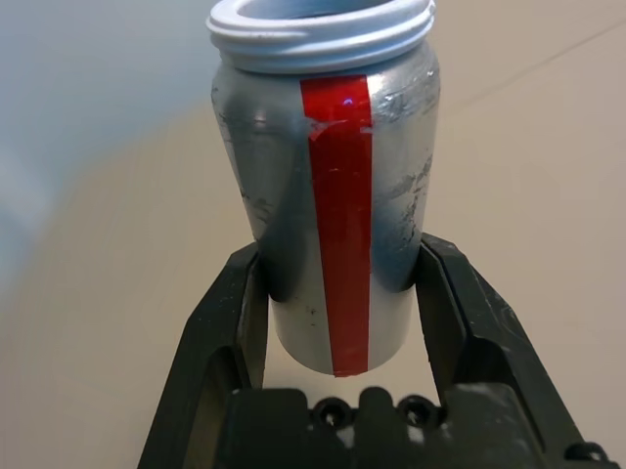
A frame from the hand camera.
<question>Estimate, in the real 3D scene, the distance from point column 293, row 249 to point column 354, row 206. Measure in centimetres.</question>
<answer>Best guess: 1.9 cm.</answer>
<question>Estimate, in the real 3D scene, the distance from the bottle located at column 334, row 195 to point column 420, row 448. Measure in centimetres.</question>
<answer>Best guess: 4.7 cm.</answer>
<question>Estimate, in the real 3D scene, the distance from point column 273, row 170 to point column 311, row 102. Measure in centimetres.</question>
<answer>Best guess: 1.6 cm.</answer>
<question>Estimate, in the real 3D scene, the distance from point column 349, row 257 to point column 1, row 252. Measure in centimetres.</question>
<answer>Best guess: 61.2 cm.</answer>
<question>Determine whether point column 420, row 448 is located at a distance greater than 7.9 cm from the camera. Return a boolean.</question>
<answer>False</answer>
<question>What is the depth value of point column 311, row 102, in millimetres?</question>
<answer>Approximately 67 mm.</answer>
